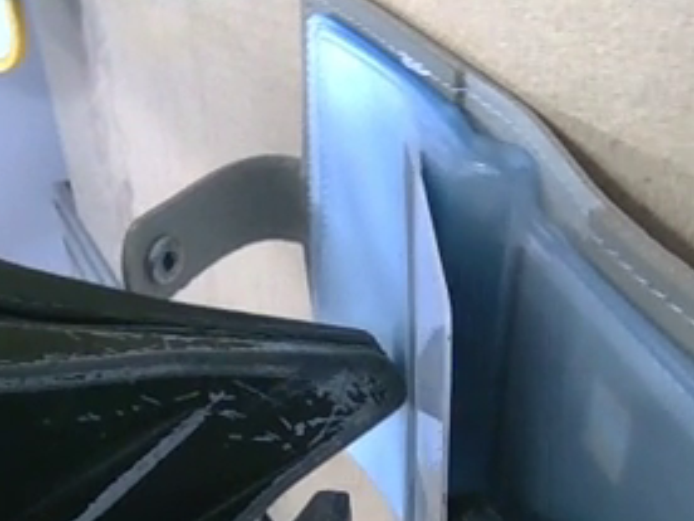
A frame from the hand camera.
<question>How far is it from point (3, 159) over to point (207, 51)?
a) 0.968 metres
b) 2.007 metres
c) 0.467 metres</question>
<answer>c</answer>
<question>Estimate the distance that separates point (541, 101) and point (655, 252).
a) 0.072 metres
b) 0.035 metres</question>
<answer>b</answer>
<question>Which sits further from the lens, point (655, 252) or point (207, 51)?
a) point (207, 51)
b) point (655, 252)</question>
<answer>a</answer>
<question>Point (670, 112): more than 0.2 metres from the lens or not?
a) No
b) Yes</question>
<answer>a</answer>
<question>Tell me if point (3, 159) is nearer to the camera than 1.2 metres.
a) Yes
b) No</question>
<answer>a</answer>
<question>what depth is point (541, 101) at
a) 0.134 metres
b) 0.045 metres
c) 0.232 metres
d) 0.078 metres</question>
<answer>a</answer>
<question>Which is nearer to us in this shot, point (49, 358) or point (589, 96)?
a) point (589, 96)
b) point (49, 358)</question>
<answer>a</answer>
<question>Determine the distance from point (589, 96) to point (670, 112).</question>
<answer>0.015 metres</answer>
